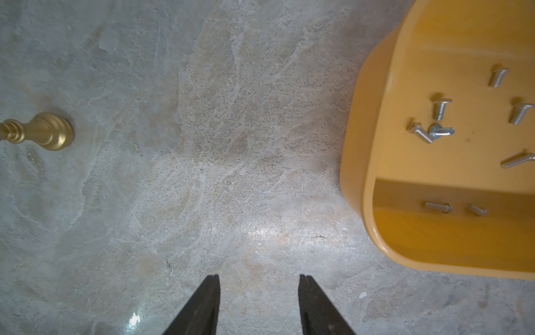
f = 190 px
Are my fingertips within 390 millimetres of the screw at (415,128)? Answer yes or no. yes
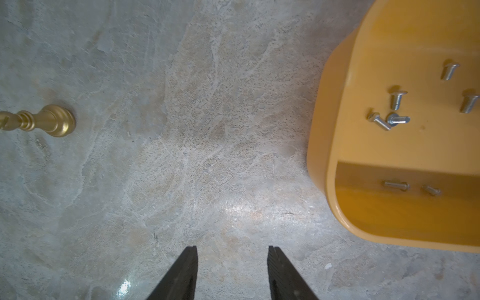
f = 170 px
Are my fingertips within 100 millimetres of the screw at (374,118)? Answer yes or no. no
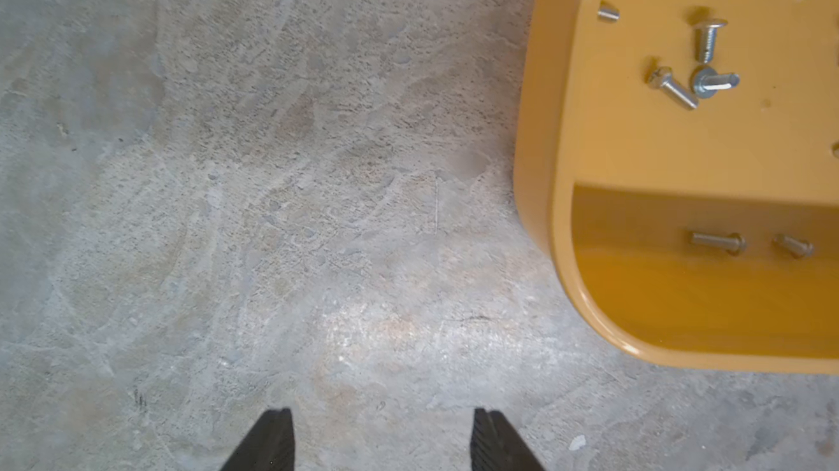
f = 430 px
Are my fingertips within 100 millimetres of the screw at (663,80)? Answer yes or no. no
